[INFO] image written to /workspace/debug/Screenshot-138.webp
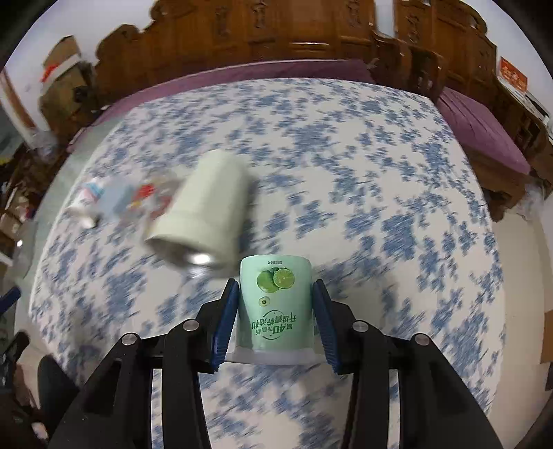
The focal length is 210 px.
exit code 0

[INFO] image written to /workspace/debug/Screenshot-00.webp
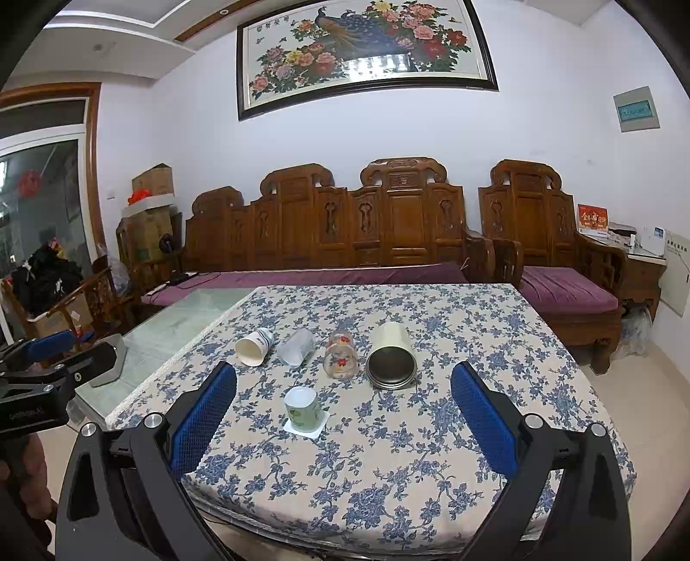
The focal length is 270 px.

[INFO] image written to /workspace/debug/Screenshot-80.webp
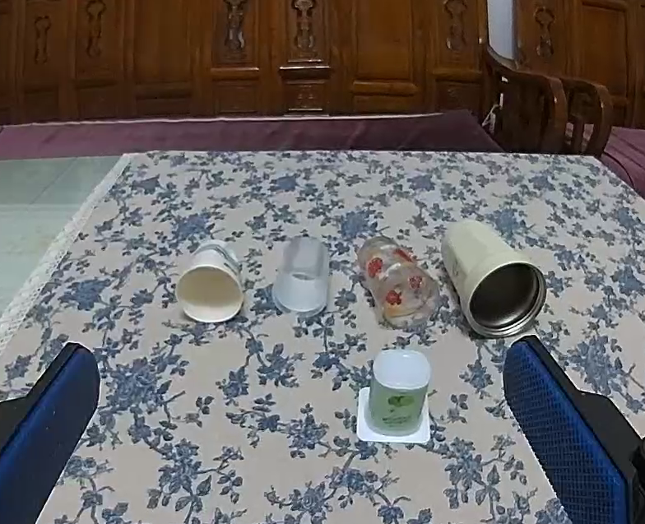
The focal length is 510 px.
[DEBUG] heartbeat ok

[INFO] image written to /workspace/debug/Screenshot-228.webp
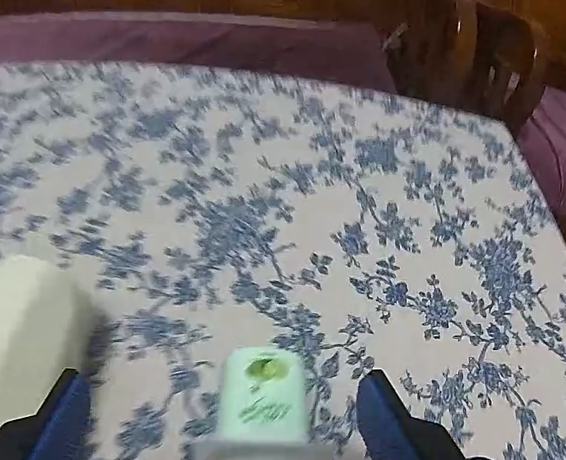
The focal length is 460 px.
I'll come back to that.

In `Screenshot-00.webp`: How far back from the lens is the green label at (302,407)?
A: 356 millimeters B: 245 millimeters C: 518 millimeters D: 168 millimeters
A

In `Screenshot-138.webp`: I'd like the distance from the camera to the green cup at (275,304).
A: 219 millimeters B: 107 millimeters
B

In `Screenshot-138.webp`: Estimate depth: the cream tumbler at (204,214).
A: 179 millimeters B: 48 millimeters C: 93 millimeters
A

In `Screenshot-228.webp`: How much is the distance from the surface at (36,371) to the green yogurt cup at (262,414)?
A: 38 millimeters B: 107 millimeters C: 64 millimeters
B

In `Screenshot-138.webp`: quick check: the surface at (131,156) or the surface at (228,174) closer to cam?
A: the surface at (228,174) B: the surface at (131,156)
A

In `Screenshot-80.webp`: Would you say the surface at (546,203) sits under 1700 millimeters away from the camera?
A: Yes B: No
A

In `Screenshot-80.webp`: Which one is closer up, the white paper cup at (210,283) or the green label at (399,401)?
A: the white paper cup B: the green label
B

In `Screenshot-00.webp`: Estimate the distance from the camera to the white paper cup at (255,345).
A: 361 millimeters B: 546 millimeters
B

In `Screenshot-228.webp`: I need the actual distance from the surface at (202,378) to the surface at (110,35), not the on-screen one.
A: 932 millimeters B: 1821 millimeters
A

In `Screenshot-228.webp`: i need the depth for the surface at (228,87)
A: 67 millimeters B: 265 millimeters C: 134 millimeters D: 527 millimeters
D

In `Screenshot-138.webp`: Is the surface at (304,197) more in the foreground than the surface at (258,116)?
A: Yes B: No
A

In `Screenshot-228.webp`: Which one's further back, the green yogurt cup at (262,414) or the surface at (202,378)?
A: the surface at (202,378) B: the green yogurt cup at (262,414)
A

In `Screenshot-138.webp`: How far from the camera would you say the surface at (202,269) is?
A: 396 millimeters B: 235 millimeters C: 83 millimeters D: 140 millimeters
B

